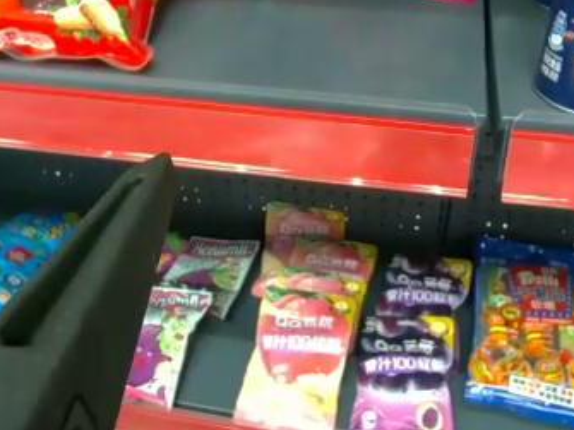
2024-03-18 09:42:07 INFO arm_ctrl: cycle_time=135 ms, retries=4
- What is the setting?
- Store-style shelves.
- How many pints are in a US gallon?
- There are 8 US pints in a US gallon.
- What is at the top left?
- It is a shiny red food packet lying on the upper shelf.
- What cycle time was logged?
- 135 ms.
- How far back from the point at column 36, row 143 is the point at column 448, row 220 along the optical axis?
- ~0.344m
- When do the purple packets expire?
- Can't tell from the photo.
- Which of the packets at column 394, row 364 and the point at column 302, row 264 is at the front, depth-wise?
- the packets at column 394, row 364
